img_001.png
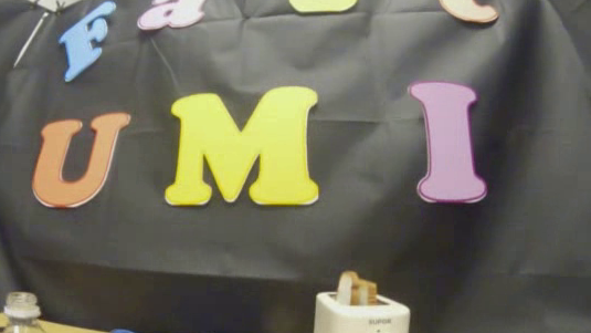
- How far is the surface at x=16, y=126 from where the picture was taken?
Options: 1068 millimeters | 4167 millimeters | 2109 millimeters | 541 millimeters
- 1068 millimeters
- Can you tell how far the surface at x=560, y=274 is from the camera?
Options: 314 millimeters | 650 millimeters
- 650 millimeters
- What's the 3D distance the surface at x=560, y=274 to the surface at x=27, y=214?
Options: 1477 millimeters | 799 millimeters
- 1477 millimeters
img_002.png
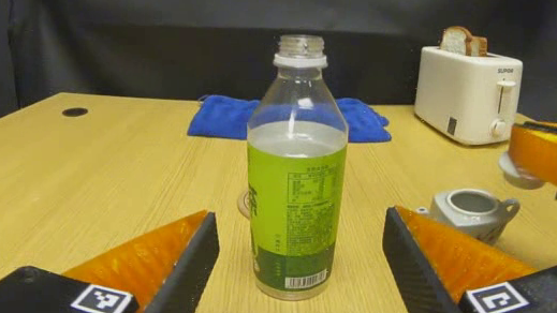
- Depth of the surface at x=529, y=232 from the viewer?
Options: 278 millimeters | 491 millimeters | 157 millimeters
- 278 millimeters
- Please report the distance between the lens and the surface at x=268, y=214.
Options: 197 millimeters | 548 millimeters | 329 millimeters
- 197 millimeters
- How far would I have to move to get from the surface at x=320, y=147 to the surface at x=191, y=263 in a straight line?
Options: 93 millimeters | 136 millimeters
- 93 millimeters
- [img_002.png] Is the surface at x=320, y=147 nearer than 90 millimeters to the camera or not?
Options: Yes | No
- No
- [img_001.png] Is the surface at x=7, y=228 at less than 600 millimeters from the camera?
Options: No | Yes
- No
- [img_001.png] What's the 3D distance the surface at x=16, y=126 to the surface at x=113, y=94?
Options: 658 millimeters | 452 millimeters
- 452 millimeters
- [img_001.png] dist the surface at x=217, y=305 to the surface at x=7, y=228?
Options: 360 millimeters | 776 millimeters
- 776 millimeters
